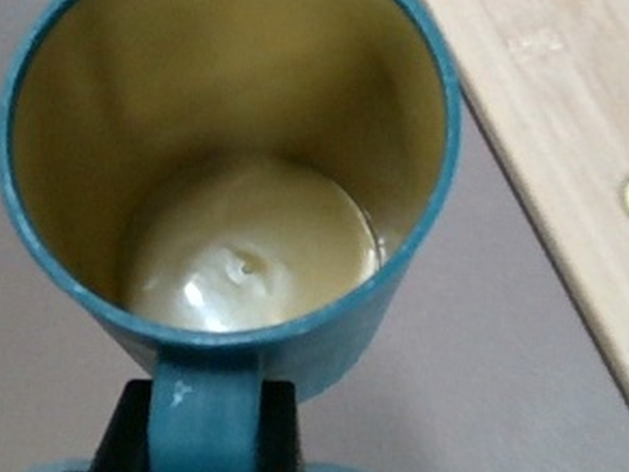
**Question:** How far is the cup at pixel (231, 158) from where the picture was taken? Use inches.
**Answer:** 8.8 inches.

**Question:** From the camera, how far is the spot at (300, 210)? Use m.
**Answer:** 0.224 metres.

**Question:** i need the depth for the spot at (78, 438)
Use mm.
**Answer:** 356 millimetres.

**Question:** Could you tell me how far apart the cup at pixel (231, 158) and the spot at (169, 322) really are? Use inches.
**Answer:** 1.8 inches.

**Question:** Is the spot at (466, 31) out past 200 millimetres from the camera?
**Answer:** Yes.

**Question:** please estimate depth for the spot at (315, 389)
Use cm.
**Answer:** 18.1 centimetres.

